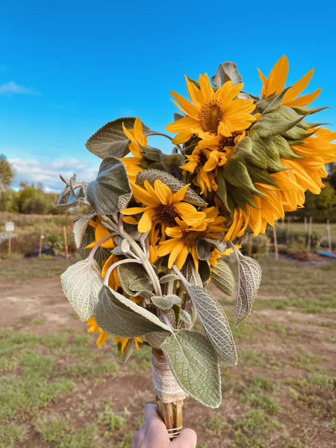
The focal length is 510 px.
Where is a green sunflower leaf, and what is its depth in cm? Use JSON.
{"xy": [194, 366], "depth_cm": 78.8}
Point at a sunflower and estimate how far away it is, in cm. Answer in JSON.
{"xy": [211, 111], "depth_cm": 82.7}
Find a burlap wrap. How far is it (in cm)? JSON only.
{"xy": [165, 380], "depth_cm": 97.6}
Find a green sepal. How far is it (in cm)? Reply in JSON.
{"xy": [221, 189], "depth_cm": 79.2}
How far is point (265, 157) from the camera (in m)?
0.757
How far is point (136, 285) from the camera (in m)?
0.845
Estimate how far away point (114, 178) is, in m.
0.773
